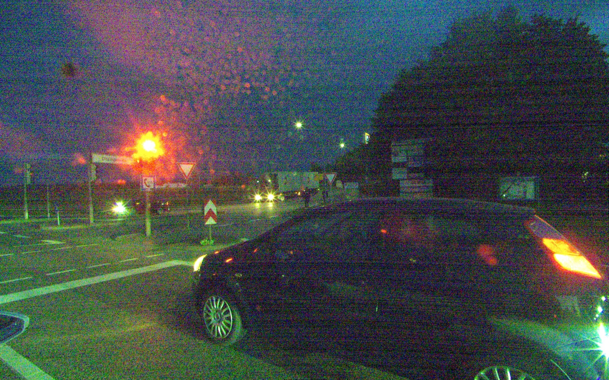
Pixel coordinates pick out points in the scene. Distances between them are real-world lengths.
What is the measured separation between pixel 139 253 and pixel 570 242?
9079mm

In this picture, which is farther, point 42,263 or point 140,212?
point 140,212

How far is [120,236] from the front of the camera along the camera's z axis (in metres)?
11.7

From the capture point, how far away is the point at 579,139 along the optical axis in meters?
18.1

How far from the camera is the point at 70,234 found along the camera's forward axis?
1298 cm

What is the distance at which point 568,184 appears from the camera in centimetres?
3109

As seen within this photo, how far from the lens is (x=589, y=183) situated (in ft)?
97.5

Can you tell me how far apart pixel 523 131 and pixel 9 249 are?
26365 mm

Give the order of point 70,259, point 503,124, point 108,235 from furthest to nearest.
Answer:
point 503,124, point 108,235, point 70,259

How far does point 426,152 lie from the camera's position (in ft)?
85.0

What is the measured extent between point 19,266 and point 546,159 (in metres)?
22.6

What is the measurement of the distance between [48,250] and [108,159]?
10026 mm

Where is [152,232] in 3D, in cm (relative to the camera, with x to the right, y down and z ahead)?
(-606, 143, 1241)

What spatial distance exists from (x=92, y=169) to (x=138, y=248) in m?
10.7

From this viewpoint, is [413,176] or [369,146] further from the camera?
[369,146]

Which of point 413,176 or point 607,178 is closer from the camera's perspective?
point 413,176

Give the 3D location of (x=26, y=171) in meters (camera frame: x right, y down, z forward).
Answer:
(-18.79, -1.61, 21.01)

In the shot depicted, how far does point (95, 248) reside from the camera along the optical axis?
9391mm

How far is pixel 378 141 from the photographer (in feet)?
88.3

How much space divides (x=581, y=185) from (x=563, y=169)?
1458cm

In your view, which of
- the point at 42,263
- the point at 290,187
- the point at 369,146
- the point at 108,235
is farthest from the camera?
the point at 290,187

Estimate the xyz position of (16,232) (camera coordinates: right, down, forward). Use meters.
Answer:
(-12.62, 1.55, 13.66)

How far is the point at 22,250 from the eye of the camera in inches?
352
